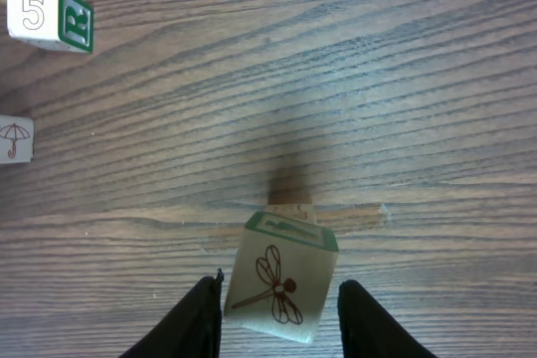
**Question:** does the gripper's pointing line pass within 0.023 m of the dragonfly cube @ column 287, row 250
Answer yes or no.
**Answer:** yes

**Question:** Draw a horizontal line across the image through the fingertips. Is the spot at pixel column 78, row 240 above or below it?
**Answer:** The spot at pixel column 78, row 240 appears above the fingertips in the image.

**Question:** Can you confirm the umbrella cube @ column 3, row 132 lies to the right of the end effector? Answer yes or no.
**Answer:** no

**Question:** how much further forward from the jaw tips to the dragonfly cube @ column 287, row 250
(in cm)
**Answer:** 0.7 cm ahead.

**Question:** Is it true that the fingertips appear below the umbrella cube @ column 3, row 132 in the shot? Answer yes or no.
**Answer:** Yes.

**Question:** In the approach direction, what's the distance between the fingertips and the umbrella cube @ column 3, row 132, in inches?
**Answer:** 4.7 in along the approach axis.

